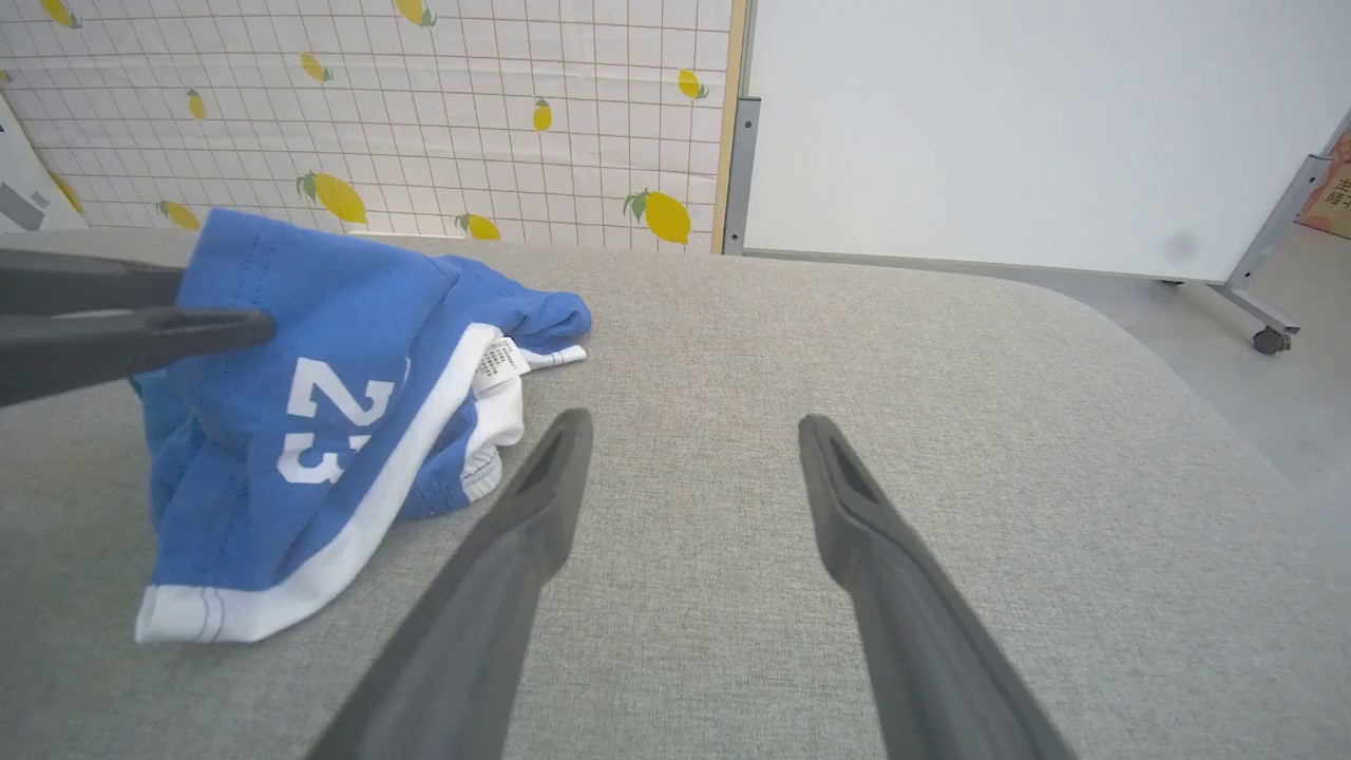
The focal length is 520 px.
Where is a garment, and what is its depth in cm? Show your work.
Pixel: (325, 434)
Opposite edges: (308, 614), (384, 245)
Size in the image = sqrt((384 - 308)^2 + (614 - 245)^2) = 377 px
Physical size: about 13.5 cm
Distance = focal length * physical size / size in the image = 520 * 13.5 / 377 = 18.6 cm
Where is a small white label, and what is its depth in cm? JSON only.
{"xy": [503, 365], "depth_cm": 24.0}
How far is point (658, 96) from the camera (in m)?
0.799
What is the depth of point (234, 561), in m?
0.169
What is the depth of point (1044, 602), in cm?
20.0
